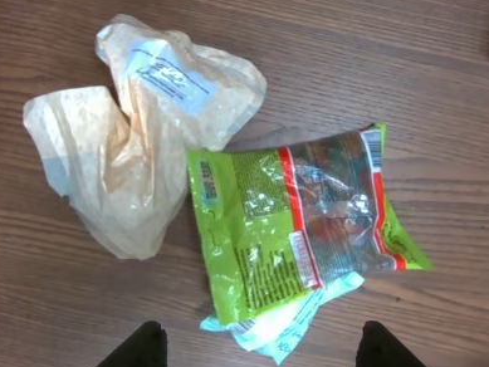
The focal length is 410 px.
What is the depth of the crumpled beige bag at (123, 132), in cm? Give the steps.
Real size ~ 16.0 cm
Edges: (72, 205), (190, 39)
Size in the image = sqrt((190 - 72)**2 + (205 - 39)**2) = 204 px
Depth = focal length * real size / size in the image = 410 * 16.0 / 204 = 32.2 cm
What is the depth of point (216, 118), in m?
0.33
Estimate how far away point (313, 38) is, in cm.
36.2
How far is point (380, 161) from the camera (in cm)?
35.2
